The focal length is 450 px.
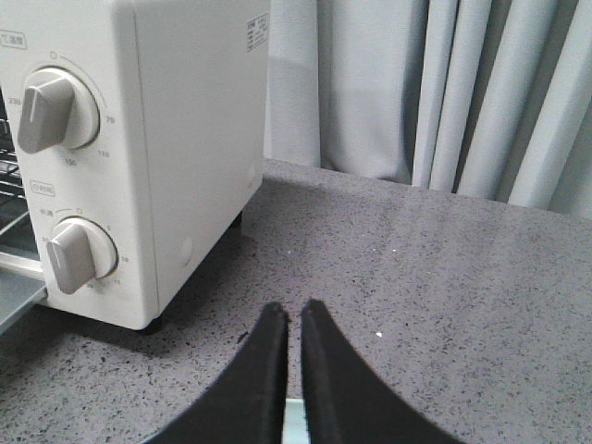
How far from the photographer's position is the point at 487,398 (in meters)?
0.27

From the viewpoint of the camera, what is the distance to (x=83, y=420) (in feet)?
0.78

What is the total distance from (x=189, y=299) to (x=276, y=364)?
0.26 m

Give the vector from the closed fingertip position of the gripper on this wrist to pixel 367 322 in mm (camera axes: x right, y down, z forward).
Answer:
(48, 46, 205)

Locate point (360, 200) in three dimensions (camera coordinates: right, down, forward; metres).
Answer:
(0.066, -0.013, 0.489)

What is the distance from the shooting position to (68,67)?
7.56 inches

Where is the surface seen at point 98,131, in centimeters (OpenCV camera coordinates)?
(-9.0, -3.6, 20.4)

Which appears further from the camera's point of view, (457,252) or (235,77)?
(457,252)

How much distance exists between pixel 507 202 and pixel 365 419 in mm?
546

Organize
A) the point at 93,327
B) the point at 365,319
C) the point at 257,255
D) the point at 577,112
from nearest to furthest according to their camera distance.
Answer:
the point at 93,327 → the point at 365,319 → the point at 257,255 → the point at 577,112

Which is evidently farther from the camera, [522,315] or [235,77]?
[522,315]

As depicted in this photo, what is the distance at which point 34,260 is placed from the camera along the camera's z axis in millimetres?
280

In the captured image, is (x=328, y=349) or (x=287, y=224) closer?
(x=328, y=349)

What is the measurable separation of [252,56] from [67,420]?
0.26 metres

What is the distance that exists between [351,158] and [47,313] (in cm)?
38.9

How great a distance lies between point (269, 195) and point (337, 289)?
0.535 feet

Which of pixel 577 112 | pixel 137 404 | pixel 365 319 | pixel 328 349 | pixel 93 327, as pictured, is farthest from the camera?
pixel 577 112

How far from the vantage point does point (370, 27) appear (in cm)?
50.3

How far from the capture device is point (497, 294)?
0.36 metres

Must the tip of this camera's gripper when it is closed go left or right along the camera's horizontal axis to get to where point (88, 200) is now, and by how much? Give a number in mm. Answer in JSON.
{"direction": "left", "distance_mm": 104}

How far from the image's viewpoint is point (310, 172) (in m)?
0.54

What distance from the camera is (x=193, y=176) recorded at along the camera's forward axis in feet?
0.90

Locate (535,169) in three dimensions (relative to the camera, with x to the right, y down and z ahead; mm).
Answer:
(261, -47, 507)

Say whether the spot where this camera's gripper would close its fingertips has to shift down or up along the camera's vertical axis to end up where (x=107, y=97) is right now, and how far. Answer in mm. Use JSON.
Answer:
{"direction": "up", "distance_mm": 81}

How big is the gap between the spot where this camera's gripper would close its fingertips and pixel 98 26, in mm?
146

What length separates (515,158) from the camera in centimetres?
53.0

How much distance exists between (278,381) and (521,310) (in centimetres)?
32.5
